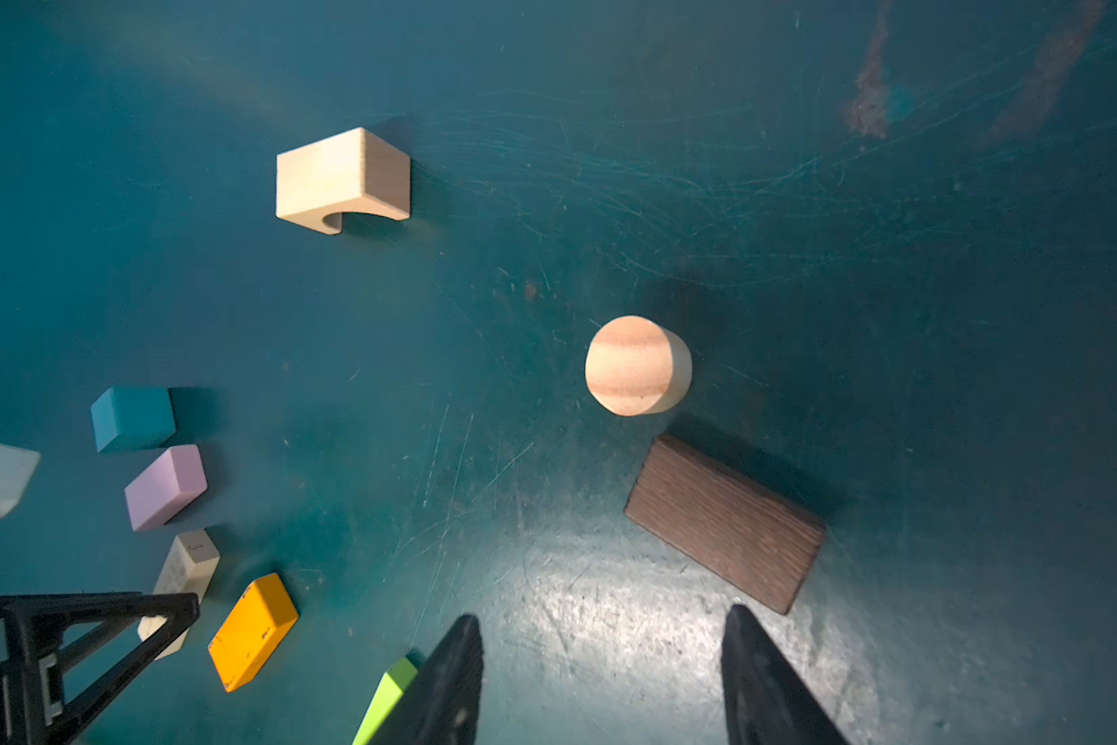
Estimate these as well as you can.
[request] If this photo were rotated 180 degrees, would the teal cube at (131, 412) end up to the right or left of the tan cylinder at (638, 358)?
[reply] right
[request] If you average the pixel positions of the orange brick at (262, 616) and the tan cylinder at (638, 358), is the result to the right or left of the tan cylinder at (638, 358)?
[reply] left
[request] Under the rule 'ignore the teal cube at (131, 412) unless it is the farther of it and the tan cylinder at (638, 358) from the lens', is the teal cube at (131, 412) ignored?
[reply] no
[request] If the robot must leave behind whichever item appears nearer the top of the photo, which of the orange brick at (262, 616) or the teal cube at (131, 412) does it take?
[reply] the orange brick
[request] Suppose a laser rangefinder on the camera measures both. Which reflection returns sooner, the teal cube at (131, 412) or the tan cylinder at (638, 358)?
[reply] the tan cylinder
